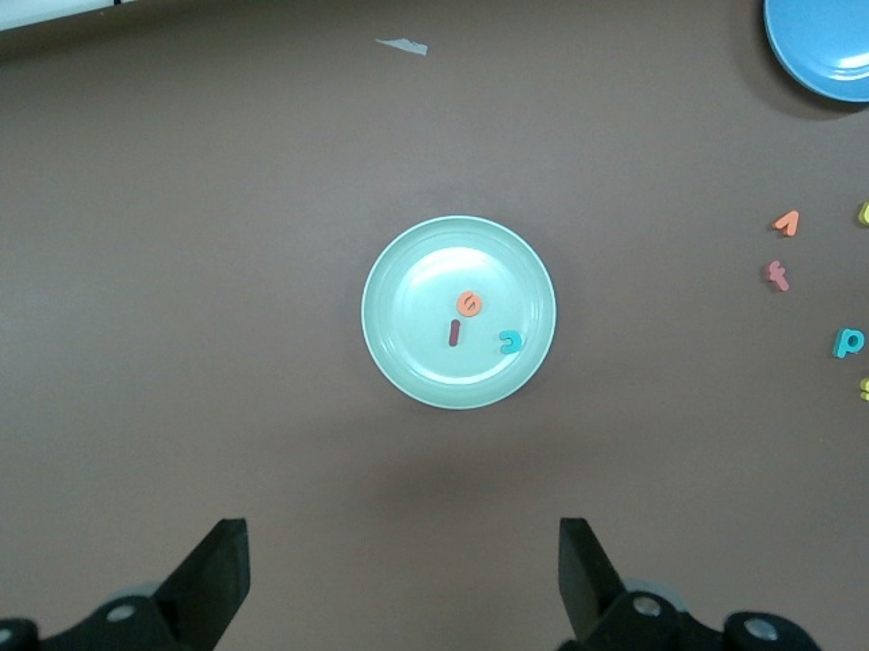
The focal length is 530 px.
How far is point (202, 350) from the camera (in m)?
0.563
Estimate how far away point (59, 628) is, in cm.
58.9
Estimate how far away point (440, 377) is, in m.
0.556
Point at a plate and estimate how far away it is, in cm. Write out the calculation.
Pixel: (459, 294)
Opposite edges: (390, 244), (527, 380)
Size in pixels = √((527 − 390)² + (380 − 244)²) = 193 px
Real size ≈ 19.7 cm
Distance from the camera = focal length × real size ÷ size in pixels = 530 × 19.7 ÷ 193 = 54.1 cm
